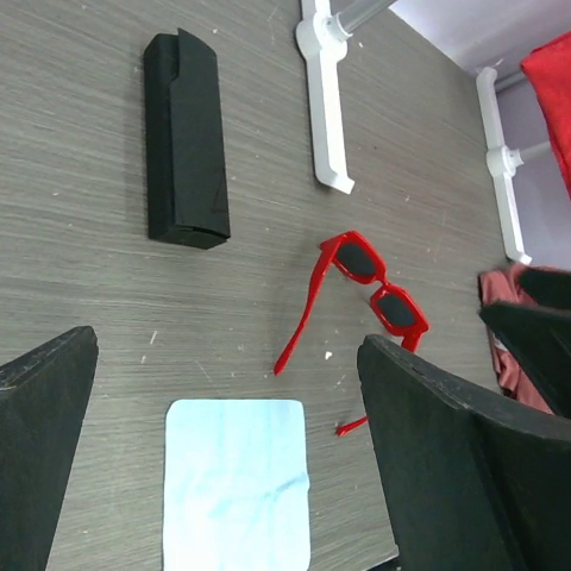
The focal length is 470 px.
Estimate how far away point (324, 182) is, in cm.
46.6
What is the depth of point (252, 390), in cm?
37.1
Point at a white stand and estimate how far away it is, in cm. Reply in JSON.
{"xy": [503, 159], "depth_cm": 77.7}
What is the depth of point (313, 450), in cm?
40.0
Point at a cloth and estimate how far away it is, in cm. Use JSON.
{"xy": [237, 482], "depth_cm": 34.4}
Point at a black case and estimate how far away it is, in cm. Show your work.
Pixel: (183, 121)
Endpoints: (175, 36), (190, 245)
Apparent span = sqrt((190 - 175)**2 + (245 - 36)**2) = 210 px
Physical span ~ 15.8 cm
Depth = focal length * physical span / apparent span = 470 * 15.8 / 210 = 35.4 cm
